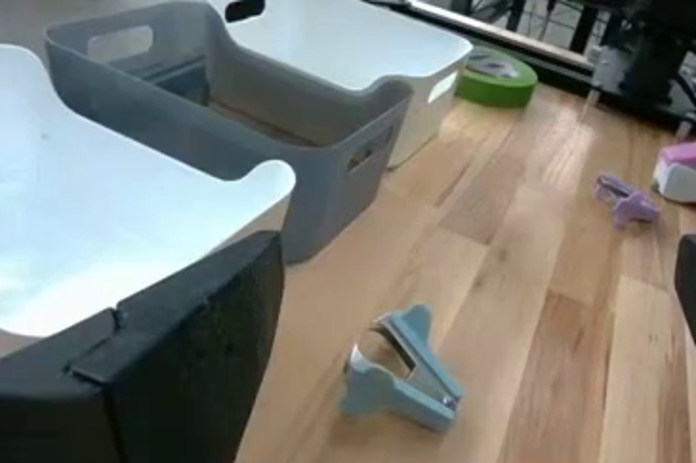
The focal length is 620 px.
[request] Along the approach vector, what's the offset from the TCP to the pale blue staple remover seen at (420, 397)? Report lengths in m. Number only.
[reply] 0.12
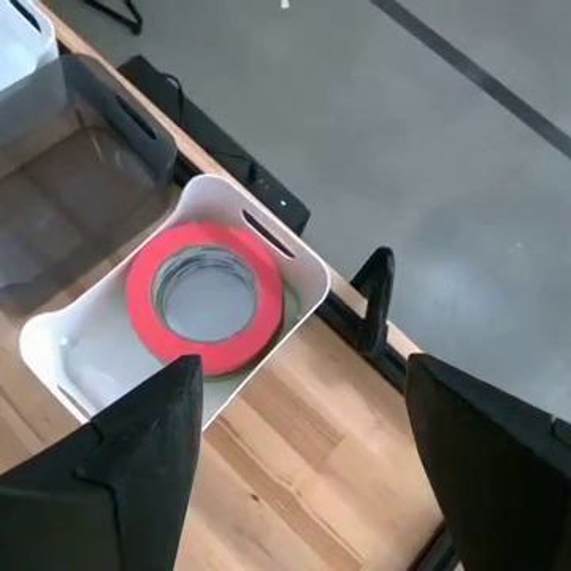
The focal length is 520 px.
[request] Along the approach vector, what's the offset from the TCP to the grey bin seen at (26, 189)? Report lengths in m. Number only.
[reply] 0.37
